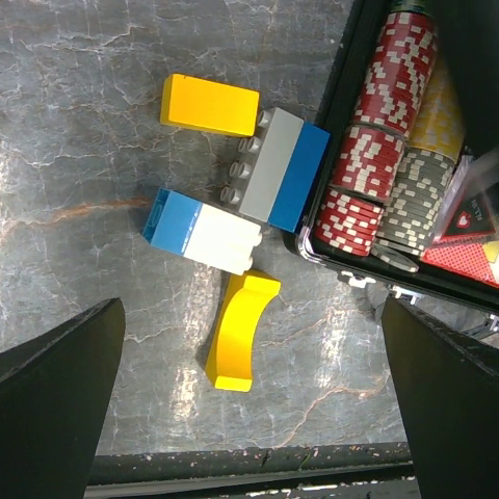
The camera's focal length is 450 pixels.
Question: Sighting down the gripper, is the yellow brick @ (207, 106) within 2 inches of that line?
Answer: yep

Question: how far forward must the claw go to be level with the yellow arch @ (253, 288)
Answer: 8.0 centimetres

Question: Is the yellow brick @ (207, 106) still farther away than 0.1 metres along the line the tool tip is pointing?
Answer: yep

